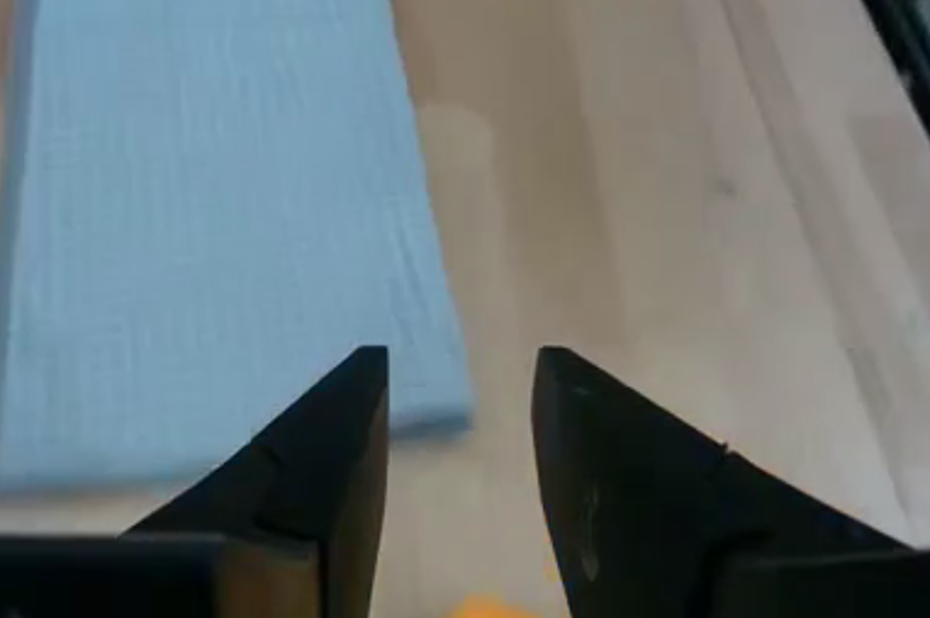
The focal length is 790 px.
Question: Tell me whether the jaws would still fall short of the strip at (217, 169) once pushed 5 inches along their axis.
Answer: Yes.

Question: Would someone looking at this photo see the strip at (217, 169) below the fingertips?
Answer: No.

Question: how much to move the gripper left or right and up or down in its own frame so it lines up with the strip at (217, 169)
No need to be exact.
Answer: 3 inches to the left, 1 inch down.

